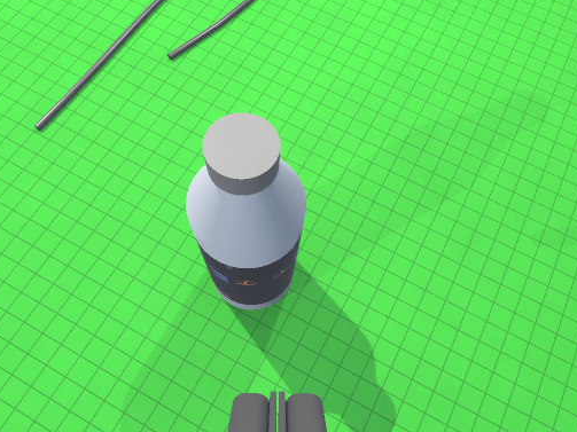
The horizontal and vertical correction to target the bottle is 1 centimeter left and 6 centimeters up.
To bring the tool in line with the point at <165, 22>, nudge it left.
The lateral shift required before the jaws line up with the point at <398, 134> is 10 centimeters right.
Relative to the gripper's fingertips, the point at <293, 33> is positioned 1 centimeter right, 17 centimeters up and 30 centimeters forward.
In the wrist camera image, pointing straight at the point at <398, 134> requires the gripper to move up.
